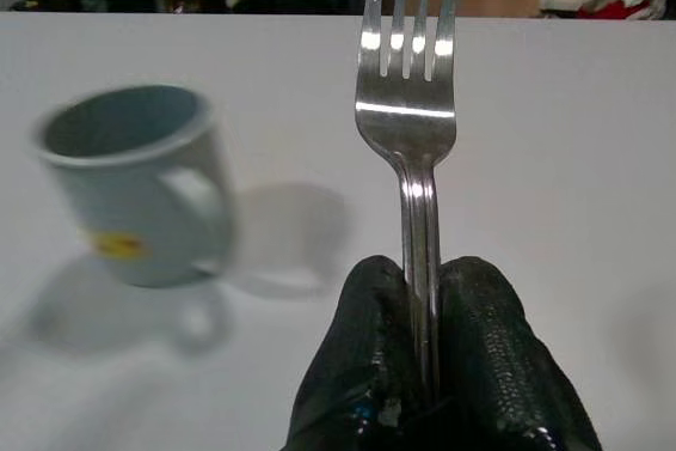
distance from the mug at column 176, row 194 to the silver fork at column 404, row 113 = 13.8 centimetres.
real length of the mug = 10.2 centimetres.
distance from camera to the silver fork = 12.1 centimetres.
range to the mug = 21.8 centimetres.
